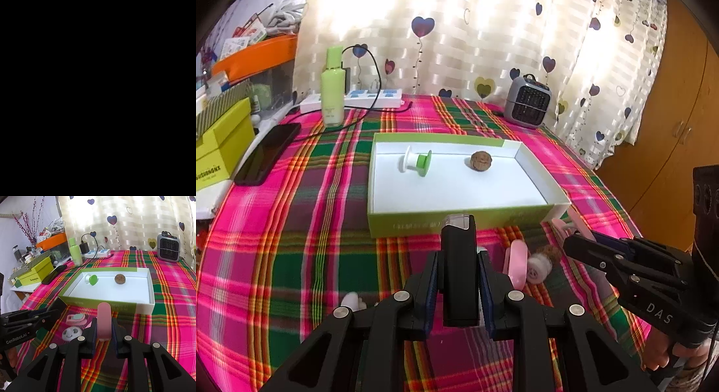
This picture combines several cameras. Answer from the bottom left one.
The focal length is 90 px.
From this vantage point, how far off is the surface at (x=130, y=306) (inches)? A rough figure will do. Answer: roughly 7 in
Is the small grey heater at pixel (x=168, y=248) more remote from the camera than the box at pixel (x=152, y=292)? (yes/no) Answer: yes
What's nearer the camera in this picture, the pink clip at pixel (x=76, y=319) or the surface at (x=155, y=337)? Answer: the surface at (x=155, y=337)
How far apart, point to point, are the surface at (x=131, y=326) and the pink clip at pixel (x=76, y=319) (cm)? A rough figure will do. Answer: roughly 11 cm
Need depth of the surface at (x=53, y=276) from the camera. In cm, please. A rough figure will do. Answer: roughly 42 cm
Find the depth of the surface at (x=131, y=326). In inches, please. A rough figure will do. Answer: roughly 7 in
